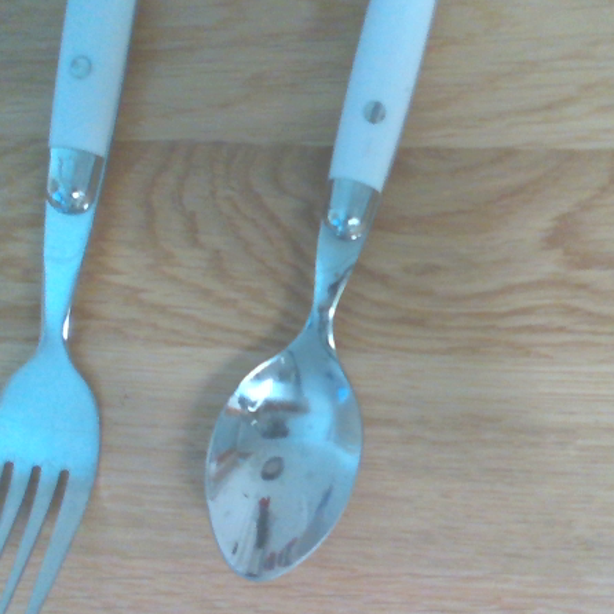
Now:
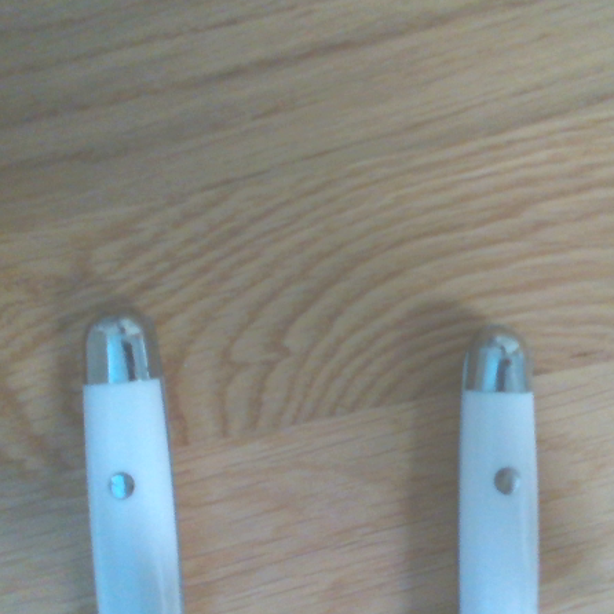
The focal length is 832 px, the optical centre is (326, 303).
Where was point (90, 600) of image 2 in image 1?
[60, 43]
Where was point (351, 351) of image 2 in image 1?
out of view
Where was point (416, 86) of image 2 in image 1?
out of view
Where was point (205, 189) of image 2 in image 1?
out of view
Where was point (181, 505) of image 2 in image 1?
out of view
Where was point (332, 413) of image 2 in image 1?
out of view
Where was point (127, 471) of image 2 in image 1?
out of view
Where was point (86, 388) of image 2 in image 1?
out of view
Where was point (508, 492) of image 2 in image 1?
out of view
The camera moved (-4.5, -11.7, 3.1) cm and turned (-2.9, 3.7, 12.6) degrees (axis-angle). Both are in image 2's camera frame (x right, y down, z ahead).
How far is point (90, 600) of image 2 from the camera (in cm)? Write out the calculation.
Same point in image 1: (60, 43)
Lens distortion: small
With the camera's turn undone = (60, 43) rotated by (2.9, -3.7, -12.6) degrees = (-63, 63)
Shift in y = 63 − 600 = -537 px
Pixels from centre = 63 − 303 = -240 px
Depth = (focal length × move down − pixels from centre × move ahead) ÷ shift = (832 × (-11.7) − (-240) × 3.1) ÷ (-537) = (-9734.4 − (-744)) ÷ (-537) = -8990.4 ÷ (-537) = 16.7 cm
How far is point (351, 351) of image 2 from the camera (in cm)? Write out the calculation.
Same point in image 1: out of view, so can't triangulate
Depth by eye ≈ 17.0 cm
